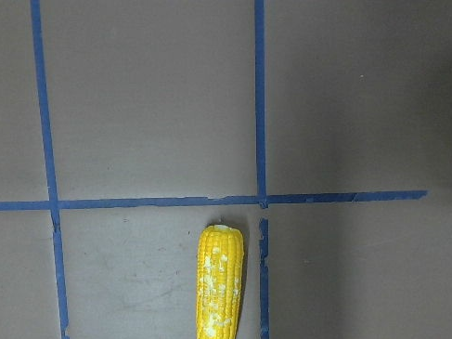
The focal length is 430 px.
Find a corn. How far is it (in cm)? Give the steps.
Pixel: (221, 241)
Endpoints: (197, 303), (239, 305)
Size in the image = √((239 − 197)² + (305 − 303)²) = 42 px
Actual size ≈ 4.5 cm
Distance = focal length × actual size / size in the image = 430 × 4.5 / 42 = 46.1 cm
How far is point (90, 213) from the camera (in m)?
0.485
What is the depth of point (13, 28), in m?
0.454
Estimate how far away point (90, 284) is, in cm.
49.9
